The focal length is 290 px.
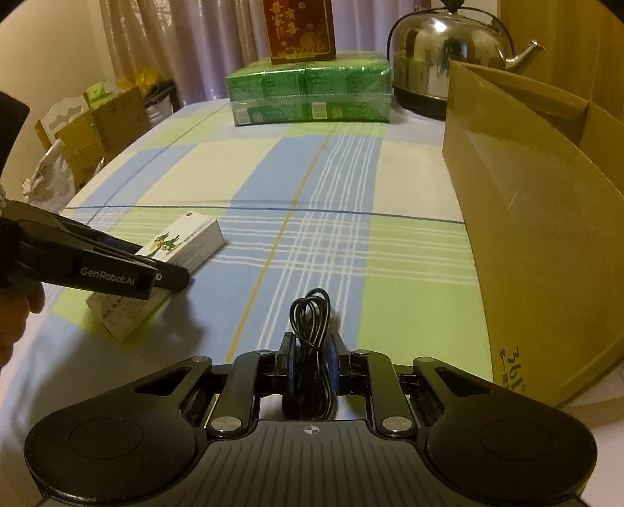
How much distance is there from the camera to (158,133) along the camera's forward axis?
0.512 metres

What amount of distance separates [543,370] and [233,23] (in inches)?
63.42

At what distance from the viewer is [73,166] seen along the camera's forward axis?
0.862 meters

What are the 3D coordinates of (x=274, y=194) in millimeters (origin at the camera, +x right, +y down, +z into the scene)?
(-36, -78, 296)

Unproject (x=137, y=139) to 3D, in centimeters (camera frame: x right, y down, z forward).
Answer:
(-79.5, -60.4, 107.9)

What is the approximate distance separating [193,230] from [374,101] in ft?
1.105

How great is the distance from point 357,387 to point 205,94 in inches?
66.69

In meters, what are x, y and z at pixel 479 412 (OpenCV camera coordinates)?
(0.041, 0.034, 0.055)

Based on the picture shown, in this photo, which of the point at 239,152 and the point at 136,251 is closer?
the point at 136,251

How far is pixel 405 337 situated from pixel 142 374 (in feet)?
0.578

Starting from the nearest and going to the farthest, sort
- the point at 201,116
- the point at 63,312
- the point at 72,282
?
the point at 72,282
the point at 63,312
the point at 201,116

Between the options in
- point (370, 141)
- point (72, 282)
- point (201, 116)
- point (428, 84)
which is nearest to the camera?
point (72, 282)

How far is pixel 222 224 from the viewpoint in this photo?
0.270 meters

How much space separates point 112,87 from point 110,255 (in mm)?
1472

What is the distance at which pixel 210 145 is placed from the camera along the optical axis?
1.363ft

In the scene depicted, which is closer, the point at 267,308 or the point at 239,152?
the point at 267,308

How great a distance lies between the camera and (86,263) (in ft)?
0.360

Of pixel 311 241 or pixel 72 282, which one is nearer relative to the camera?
pixel 72 282

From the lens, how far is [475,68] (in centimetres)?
23.1

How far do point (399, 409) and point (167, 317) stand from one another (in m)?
0.188

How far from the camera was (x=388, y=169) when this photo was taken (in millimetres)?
312

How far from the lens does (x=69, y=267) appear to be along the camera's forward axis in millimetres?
101

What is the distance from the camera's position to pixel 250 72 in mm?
389
